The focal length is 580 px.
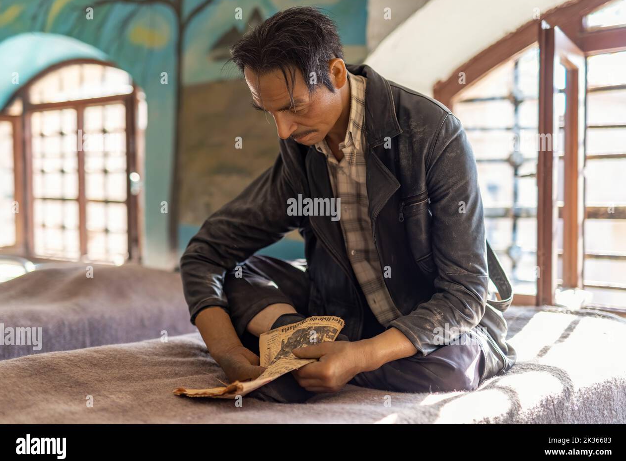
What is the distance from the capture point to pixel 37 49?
4.40m

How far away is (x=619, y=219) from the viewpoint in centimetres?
251

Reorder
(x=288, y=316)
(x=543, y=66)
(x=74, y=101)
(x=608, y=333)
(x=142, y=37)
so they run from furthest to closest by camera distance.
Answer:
(x=74, y=101)
(x=142, y=37)
(x=543, y=66)
(x=608, y=333)
(x=288, y=316)

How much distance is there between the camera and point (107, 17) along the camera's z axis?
397 centimetres

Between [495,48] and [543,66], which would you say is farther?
[495,48]

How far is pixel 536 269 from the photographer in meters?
2.24

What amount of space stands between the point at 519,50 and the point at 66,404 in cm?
237

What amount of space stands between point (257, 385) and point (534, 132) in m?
2.18

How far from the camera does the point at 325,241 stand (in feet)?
4.68

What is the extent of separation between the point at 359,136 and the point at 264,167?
184 cm

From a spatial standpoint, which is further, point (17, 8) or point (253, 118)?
point (17, 8)

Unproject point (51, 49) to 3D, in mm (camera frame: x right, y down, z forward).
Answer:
(-1985, -1375, 4379)

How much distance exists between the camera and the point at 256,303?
1395 millimetres

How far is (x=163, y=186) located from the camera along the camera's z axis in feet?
12.3

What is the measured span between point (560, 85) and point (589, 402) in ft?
5.10

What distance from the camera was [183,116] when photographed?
363 cm

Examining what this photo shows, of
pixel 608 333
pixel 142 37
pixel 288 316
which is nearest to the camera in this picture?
pixel 288 316

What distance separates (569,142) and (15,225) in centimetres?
454

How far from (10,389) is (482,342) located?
1.03 m

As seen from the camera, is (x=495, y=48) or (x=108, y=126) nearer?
(x=495, y=48)

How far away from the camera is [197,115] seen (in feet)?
11.7

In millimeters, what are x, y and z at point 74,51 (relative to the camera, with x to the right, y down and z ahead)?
(-1795, -1348, 4340)

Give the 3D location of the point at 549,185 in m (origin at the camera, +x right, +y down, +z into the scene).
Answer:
(0.90, -0.17, 2.20)
